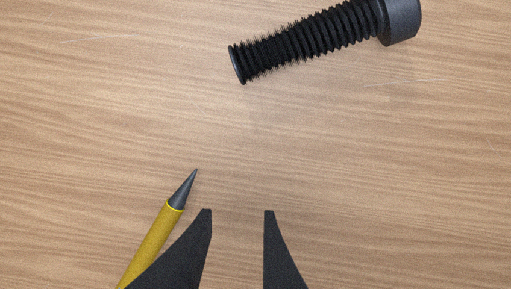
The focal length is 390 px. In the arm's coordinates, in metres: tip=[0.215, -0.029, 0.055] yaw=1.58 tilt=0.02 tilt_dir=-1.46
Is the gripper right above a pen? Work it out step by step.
Pen: at (158, 232)
Spot straight below the gripper: (245, 185)
Gap right in the image: about -0.044 m
Gap up in the image: about -0.025 m
Image right, in the arm's axes = (cos(yaw), sin(yaw)) = (cos(1.58), sin(1.58)) = (-0.009, 1.000)
Image up, in the arm's axes = (-sin(yaw), cos(yaw)) = (-1.000, -0.009)
Move = gap right * image right + gap up * image up = -0.044 * (-0.009, 1.000) + (-0.025) * (-1.000, -0.009) = (0.025, -0.044) m
Goal = tip + move = (0.215, -0.029) + (0.025, -0.044) = (0.240, -0.073) m
Distance to move = sqrt(0.025^2 + (-0.044)^2) = 0.051 m
Lined up (within 0.02 m)? 0.051 >= 0.02, so no
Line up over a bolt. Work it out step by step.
Bolt: at (327, 34)
Spot straight below the gripper: (245, 185)
Gap right in the image: about 0.036 m
Gap up in the image: about 0.077 m
Image right, in the arm's axes = (cos(yaw), sin(yaw)) = (cos(1.58), sin(1.58)) = (-0.009, 1.000)
Image up, in the arm's axes = (-sin(yaw), cos(yaw)) = (-1.000, -0.009)
Move = gap right * image right + gap up * image up = 0.036 * (-0.009, 1.000) + 0.077 * (-1.000, -0.009) = (-0.077, 0.035) m
Goal = tip + move = (0.215, -0.029) + (-0.077, 0.035) = (0.138, 0.006) m
Distance to move = sqrt((-0.077)^2 + 0.035^2) = 0.085 m
Lined up before the move (within 0.02 m)? 0.085 >= 0.02, so no
